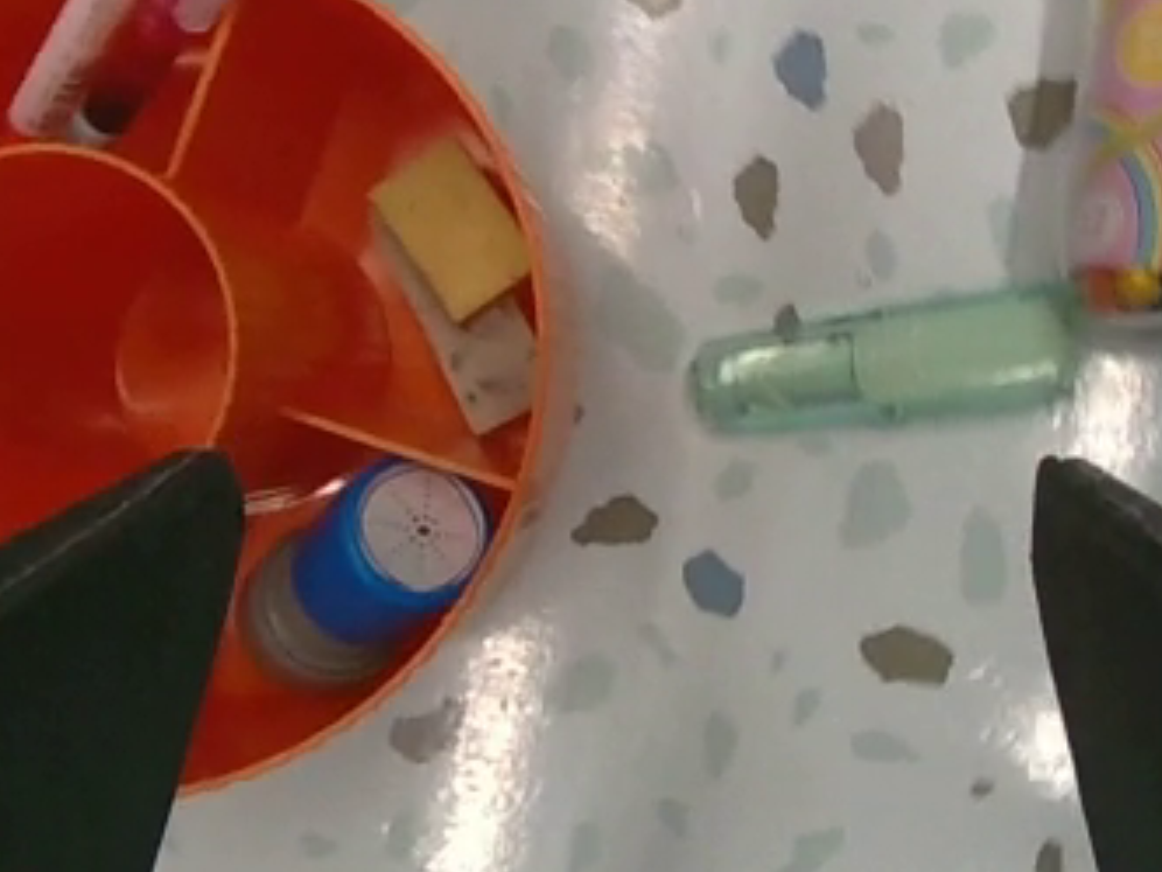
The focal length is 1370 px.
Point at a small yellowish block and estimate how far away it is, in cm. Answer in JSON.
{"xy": [439, 204], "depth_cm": 27.0}
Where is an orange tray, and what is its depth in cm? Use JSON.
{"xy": [274, 127], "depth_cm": 26.2}
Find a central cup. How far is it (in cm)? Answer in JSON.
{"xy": [57, 327], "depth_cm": 26.4}
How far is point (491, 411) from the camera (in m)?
0.28
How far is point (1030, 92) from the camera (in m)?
0.32
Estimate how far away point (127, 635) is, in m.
0.12
